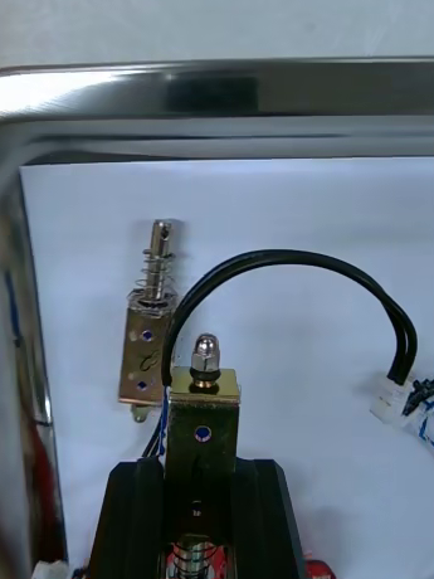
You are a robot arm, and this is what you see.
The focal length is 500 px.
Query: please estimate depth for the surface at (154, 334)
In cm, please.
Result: Roughly 13.7cm.
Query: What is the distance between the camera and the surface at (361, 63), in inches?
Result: Somewhere near 3.9in.
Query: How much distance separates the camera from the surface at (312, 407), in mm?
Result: That's 163mm.
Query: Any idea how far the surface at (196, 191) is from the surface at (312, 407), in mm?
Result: I'd say 78mm.
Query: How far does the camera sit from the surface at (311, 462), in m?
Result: 0.170m, roughly.
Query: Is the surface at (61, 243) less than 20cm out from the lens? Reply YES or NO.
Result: YES.
